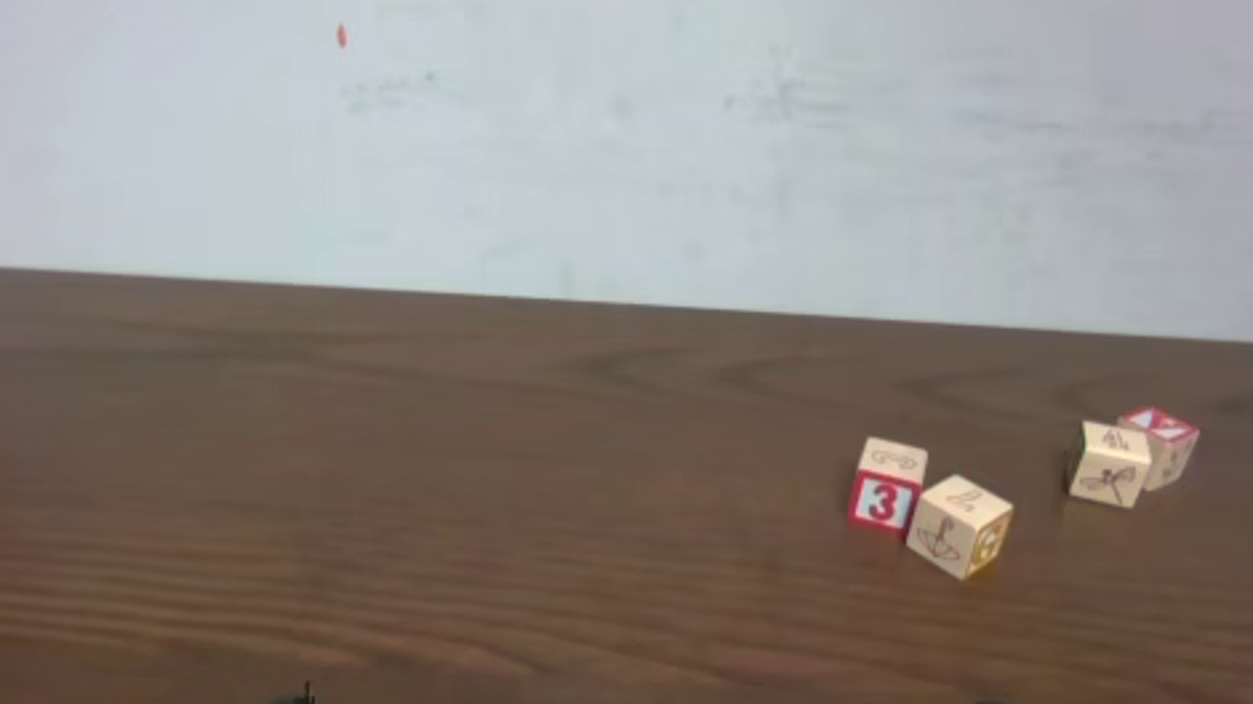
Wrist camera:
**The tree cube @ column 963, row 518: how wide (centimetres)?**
4.0 centimetres

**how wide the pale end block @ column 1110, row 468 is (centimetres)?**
3.3 centimetres

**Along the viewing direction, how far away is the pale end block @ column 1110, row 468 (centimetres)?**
42.1 centimetres

